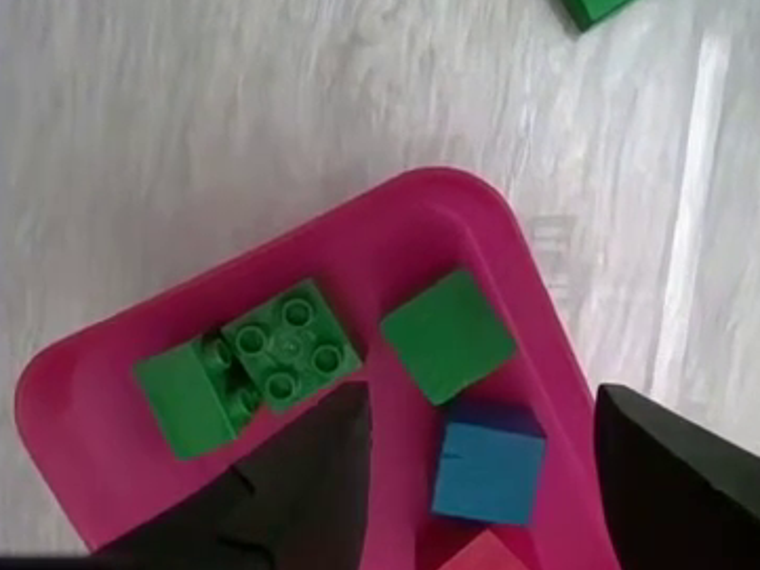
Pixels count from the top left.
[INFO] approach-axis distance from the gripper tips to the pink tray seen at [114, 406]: 0.097 metres
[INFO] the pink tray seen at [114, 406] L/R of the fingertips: Left
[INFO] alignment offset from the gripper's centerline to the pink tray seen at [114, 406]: 0.108 metres to the left, 0.054 metres down
